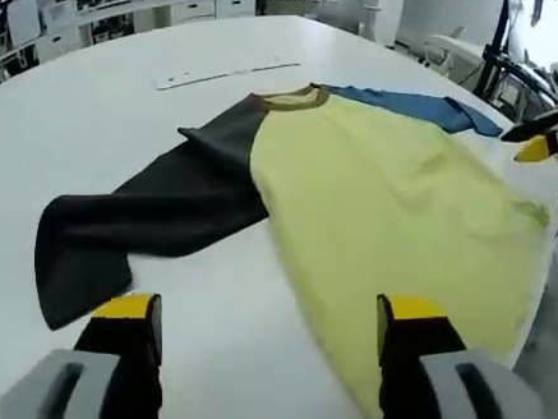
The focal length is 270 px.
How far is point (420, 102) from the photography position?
431 mm

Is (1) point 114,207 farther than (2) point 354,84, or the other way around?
(2) point 354,84

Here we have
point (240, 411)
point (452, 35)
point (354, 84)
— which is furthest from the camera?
point (452, 35)

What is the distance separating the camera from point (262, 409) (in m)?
0.129

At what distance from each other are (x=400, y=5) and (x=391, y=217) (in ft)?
15.913

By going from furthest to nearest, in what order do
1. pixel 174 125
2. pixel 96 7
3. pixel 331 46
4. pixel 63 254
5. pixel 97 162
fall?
1. pixel 96 7
2. pixel 331 46
3. pixel 174 125
4. pixel 97 162
5. pixel 63 254

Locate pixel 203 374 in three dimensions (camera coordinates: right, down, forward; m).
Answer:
(-0.045, 0.103, 0.140)

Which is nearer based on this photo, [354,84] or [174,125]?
[174,125]

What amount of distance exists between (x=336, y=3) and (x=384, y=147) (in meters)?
2.862

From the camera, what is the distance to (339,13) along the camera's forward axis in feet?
7.304

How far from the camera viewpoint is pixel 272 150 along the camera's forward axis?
28.2cm

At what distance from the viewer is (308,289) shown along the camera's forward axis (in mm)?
184

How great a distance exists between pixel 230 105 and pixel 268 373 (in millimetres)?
327

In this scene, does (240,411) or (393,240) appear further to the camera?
(393,240)

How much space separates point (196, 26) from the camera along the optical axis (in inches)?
28.86

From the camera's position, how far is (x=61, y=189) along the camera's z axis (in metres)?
0.221

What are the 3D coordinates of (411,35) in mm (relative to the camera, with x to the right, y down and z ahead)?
(2501, -3111, 3754)

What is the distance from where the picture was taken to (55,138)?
10.98 inches

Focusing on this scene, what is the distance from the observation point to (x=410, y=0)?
3376mm

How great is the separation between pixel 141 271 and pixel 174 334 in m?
0.056

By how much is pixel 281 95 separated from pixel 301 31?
0.558m

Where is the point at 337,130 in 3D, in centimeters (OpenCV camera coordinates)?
(7.4, -9.6, 32.0)

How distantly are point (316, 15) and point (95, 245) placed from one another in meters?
3.010
